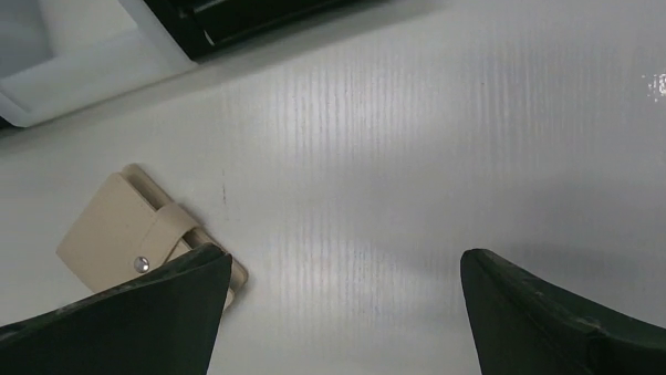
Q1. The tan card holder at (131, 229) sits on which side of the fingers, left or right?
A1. Left!

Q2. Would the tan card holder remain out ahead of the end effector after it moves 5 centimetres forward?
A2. yes

